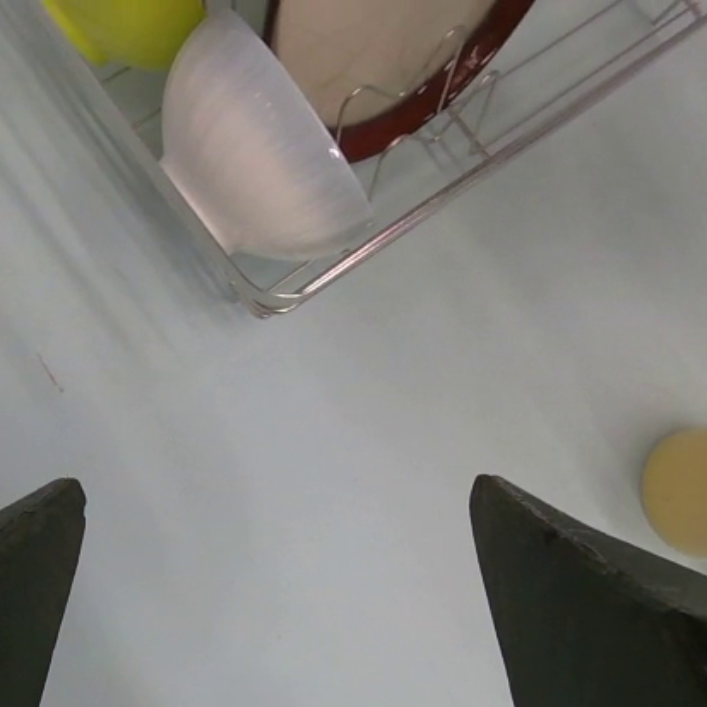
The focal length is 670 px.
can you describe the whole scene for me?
a metal wire dish rack sits on a pale surface, holding a whitish bowl, a cream plate with a brown rim and something bright yellow-green. a round tan object is at the right edge, and two dark gripper fingers poke in from the bottom.
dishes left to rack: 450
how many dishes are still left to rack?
there are 450 dishes left to rack.
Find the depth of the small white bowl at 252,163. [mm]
262
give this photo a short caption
dishes in a wire rack
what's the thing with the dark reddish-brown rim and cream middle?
it looks like a plate.
